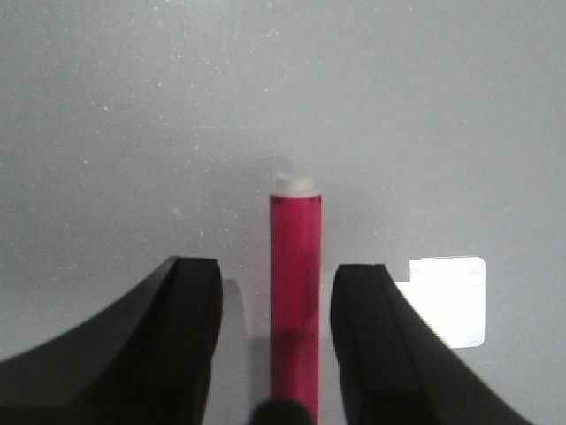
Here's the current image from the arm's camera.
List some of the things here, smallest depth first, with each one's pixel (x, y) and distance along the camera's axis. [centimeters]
red marker: [295, 204], 12.4 cm
white sticker: [448, 293], 14.4 cm

